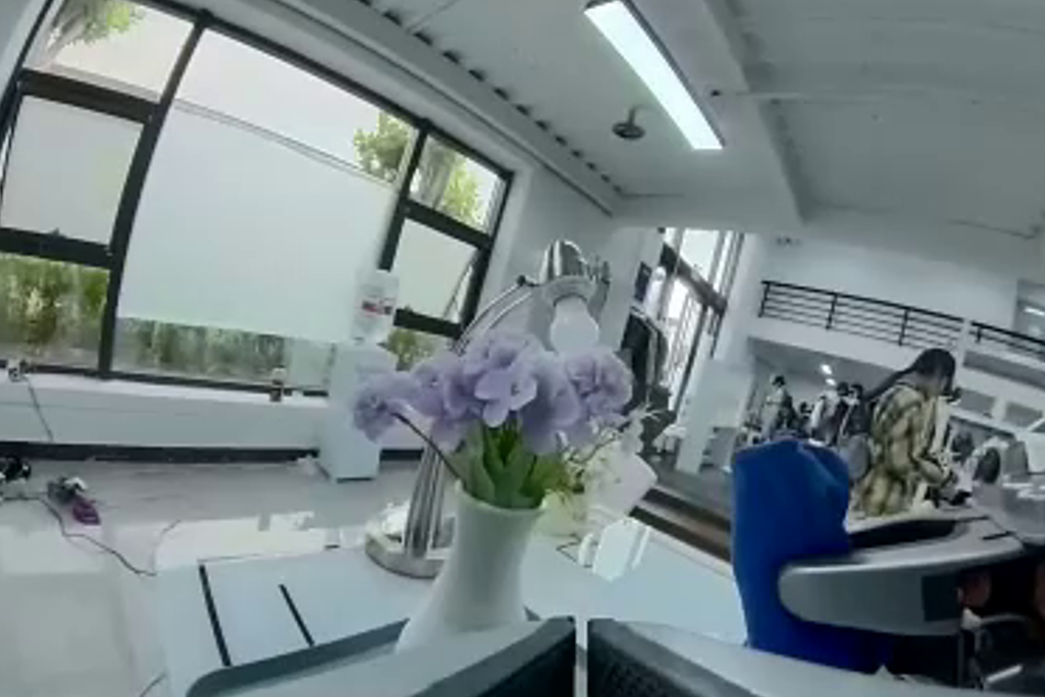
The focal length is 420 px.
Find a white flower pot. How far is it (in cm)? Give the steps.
Pixel: (476, 591)
Edge pixels: (441, 568), (520, 599)
Apparent span = sqrt((520 - 441)^2 + (599 - 568)^2) = 85 px
True span: about 5.5 cm
Depth = focal length * true span / apparent span = 420 * 5.5 / 85 = 27.2 cm
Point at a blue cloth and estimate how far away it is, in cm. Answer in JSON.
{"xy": [793, 487], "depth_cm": 17.5}
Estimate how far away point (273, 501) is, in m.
1.979
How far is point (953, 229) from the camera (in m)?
2.522
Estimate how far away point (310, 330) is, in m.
2.655
